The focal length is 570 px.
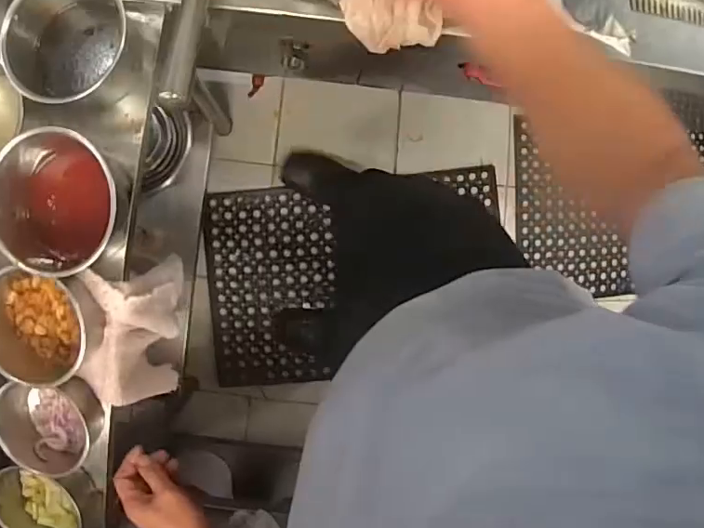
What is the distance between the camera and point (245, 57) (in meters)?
1.245

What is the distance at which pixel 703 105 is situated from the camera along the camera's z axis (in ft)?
5.000

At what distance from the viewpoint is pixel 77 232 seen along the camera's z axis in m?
0.654

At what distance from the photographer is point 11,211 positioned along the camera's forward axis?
576 millimetres

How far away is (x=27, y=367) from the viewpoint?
0.628 m

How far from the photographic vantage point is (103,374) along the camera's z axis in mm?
627

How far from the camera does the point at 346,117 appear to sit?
136.8cm

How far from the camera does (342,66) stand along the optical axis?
1248mm

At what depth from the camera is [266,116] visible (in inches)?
52.59
